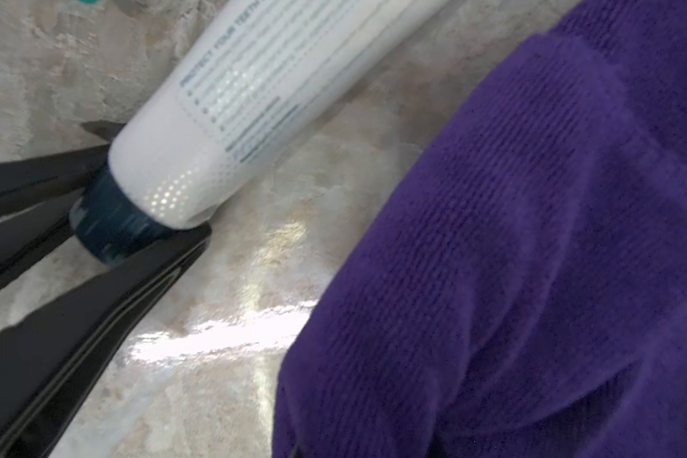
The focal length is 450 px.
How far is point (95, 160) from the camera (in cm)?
12.2
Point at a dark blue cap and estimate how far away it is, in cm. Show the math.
Position in the image: (113, 226)
Edges: (89, 251), (134, 204)
Apparent size = √((134 - 89)² + (251 - 204)²) = 65 px
Actual size ≈ 1.6 cm
Depth = focal length · actual size / apparent size = 450 · 1.6 / 65 = 11.1 cm
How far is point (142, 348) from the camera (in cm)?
15.9
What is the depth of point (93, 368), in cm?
11.4
